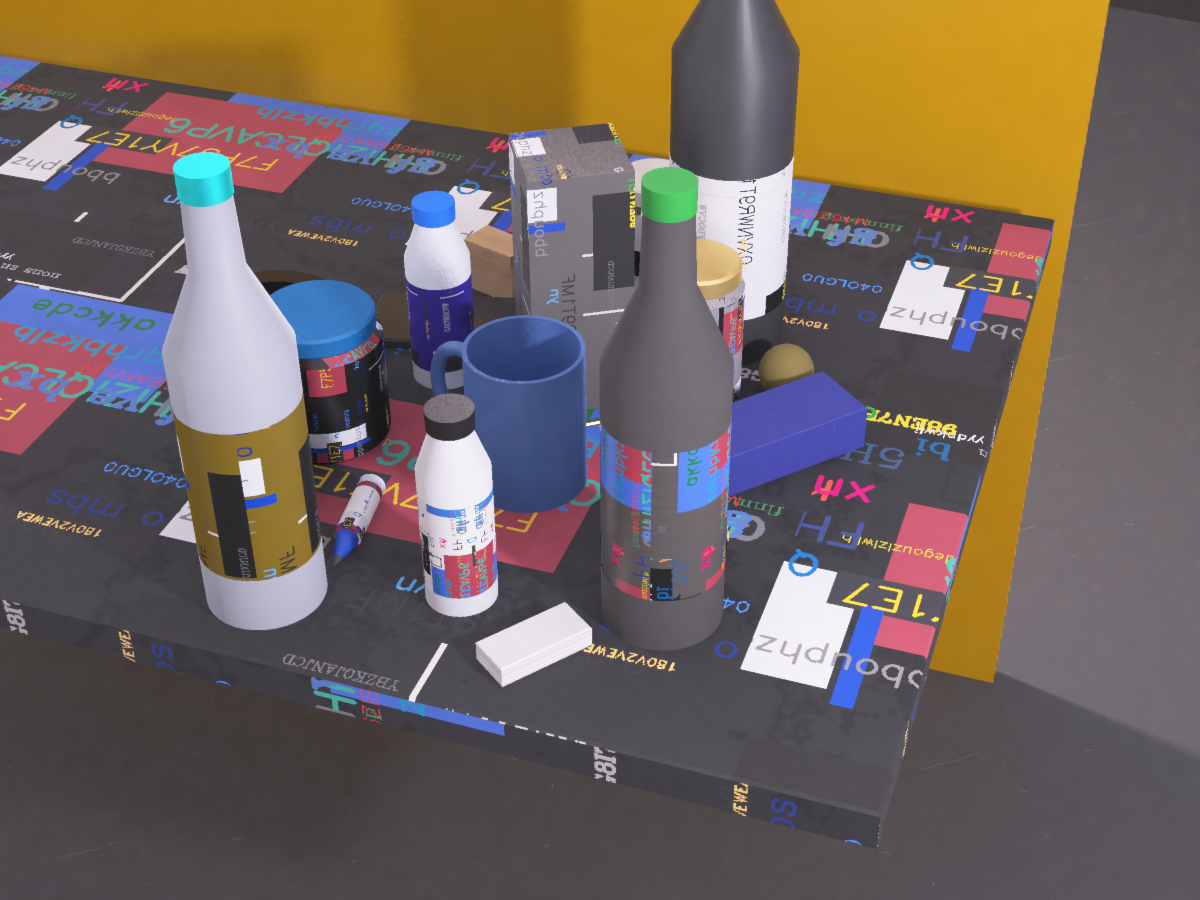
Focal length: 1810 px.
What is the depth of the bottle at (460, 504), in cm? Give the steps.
Physical size ~ 4.5 cm
Opposite edges: (418, 507), (493, 503)
Apparent size = sqrt((493 - 418)**2 + (507 - 503)**2) = 75 px
Distance from the camera = focal length * physical size / apparent size = 1810 * 4.5 / 75 = 108.6 cm
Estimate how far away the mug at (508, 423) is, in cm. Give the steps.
Physical size ~ 13.0 cm
Opposite edges: (507, 317), (510, 511)
Apparent size = sqrt((510 - 507)**2 + (511 - 317)**2) = 194 px
Distance from the camera = focal length * physical size / apparent size = 1810 * 13.0 / 194 = 121.3 cm
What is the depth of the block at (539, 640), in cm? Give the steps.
Physical size ~ 6.8 cm
Opposite edges: (485, 666), (583, 620)
Apparent size = sqrt((583 - 485)**2 + (666 - 620)**2) = 108 px
Distance from the camera = focal length * physical size / apparent size = 1810 * 6.8 / 108 = 114.0 cm
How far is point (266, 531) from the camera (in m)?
1.075
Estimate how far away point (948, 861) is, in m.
1.737
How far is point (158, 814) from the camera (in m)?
1.791
